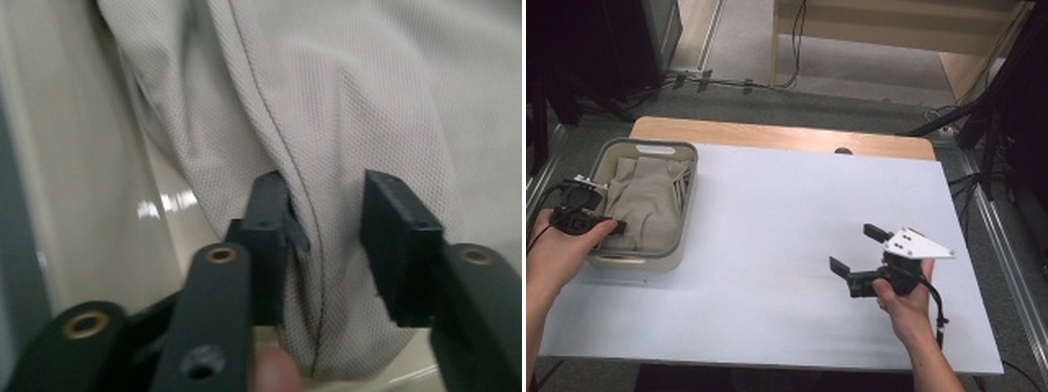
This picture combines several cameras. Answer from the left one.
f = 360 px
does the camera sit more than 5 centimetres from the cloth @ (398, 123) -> yes
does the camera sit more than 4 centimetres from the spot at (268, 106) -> yes
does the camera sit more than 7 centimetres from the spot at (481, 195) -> yes
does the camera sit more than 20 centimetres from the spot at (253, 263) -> no
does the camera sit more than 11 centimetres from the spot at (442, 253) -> no
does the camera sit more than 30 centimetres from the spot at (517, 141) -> no
